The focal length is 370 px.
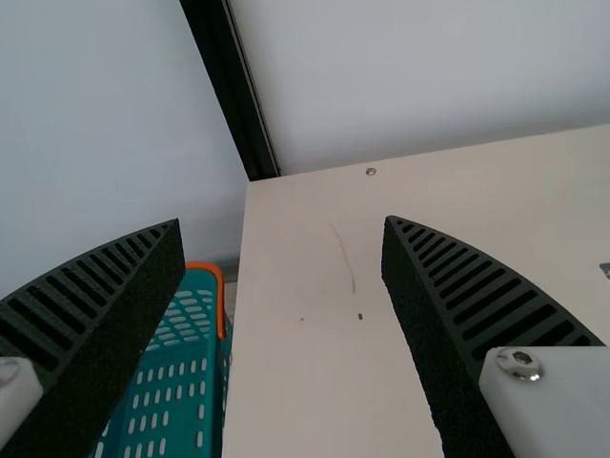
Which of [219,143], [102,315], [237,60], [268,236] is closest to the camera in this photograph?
[102,315]

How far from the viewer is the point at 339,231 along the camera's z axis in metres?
0.437

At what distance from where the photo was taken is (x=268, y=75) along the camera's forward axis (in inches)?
18.05

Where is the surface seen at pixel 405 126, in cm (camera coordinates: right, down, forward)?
(14.2, -13.7, 52.6)

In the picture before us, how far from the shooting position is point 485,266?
0.098m

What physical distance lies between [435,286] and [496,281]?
15 mm

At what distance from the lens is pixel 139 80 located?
0.451 meters

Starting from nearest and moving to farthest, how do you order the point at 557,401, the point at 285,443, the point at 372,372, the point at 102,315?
the point at 557,401 < the point at 102,315 < the point at 285,443 < the point at 372,372

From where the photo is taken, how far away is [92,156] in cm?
53.0

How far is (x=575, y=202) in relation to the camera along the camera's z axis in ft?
1.328

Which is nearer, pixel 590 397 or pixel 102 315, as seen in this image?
pixel 590 397

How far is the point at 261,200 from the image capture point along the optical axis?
0.495m

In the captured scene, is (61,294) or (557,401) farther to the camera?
(61,294)

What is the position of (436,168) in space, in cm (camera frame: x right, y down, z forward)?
(16.8, -7.0, 47.7)

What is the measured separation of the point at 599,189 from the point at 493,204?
0.381 feet

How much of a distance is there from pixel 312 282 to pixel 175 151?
0.289m

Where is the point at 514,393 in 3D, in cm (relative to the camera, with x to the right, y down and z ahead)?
(3.6, 2.9, 6.3)

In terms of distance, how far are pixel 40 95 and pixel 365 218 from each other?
42.9 cm

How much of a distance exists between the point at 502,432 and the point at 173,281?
0.103m

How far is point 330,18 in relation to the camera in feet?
1.355

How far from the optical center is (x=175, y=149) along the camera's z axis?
20.86 inches

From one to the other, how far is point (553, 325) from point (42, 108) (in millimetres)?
577

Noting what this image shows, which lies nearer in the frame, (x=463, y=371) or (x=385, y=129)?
(x=463, y=371)
